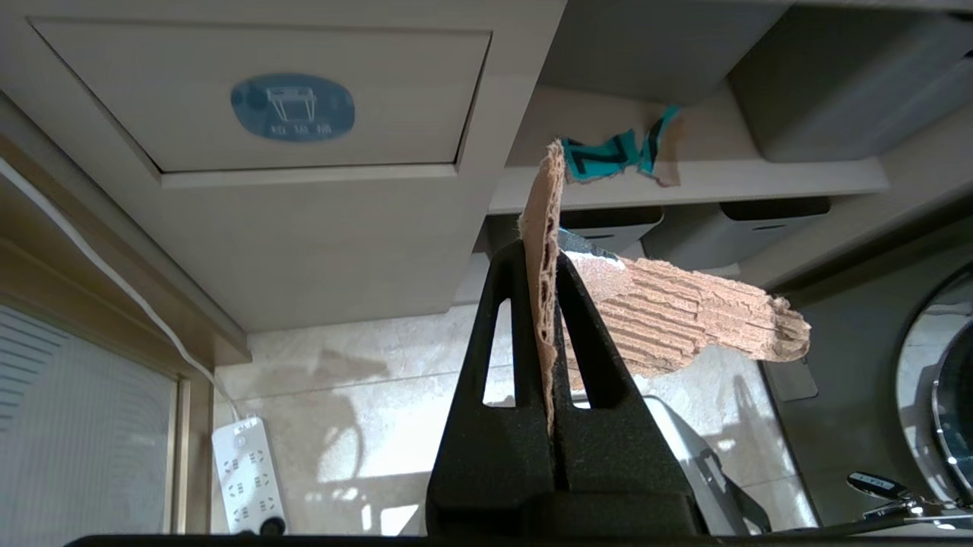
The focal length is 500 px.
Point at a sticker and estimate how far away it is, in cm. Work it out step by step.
Pixel: (292, 107)
Edge pixels: (232, 107), (353, 107)
Size in pixels = 353 - 232 = 121 px
True size ≈ 9.7 cm
Distance from the camera = focal length · true size / size in pixels = 500 · 9.7 / 121 = 40.1 cm
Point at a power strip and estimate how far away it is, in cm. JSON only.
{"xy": [241, 447], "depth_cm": 93.1}
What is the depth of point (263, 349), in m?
1.010
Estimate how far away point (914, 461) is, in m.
0.835
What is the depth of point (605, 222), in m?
0.888
